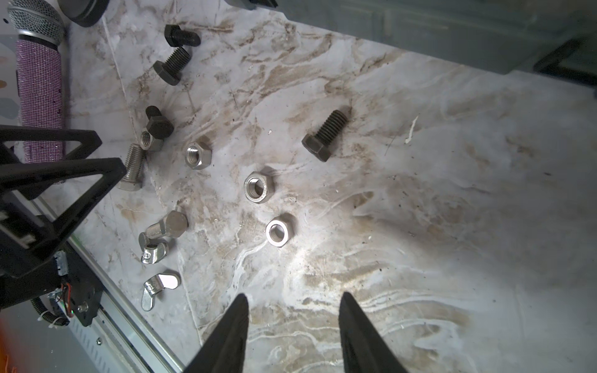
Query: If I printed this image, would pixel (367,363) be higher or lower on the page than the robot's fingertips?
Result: lower
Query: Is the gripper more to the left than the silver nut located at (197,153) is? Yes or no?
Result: no
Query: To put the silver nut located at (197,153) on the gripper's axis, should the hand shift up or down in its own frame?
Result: up
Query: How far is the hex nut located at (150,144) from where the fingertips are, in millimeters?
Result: 227 millimeters
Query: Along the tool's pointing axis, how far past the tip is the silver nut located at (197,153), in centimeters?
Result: 13.8 centimeters
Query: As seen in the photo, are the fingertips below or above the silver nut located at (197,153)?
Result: below
